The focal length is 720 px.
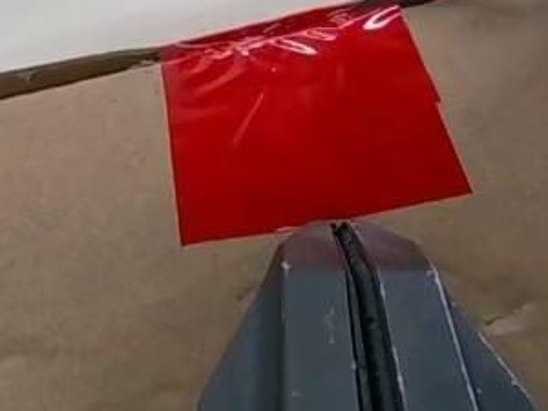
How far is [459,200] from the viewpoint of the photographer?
0.357 feet

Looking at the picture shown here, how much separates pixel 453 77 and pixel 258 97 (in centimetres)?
3.4

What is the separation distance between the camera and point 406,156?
0.375 feet

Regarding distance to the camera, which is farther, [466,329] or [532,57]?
[532,57]

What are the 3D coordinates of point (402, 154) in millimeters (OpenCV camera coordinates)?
(21, -8, 115)

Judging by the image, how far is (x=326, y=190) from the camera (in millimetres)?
112

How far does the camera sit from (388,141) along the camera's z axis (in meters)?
0.116

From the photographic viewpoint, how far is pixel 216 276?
0.104 m

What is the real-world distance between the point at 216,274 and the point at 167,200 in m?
0.016

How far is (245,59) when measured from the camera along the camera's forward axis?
127 millimetres

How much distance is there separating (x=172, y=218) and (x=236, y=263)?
0.042ft

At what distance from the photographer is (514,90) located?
0.120m

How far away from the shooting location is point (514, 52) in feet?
0.408

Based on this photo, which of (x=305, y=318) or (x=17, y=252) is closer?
(x=305, y=318)

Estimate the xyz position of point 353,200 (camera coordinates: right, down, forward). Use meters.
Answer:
(0.012, -0.001, 0.111)

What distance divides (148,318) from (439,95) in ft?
0.196

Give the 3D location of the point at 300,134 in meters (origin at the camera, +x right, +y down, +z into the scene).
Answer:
(0.004, -0.012, 0.118)

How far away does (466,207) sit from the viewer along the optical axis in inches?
4.24

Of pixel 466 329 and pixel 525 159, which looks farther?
pixel 525 159

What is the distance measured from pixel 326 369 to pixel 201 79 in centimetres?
7.4

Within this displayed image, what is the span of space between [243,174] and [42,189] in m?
0.032
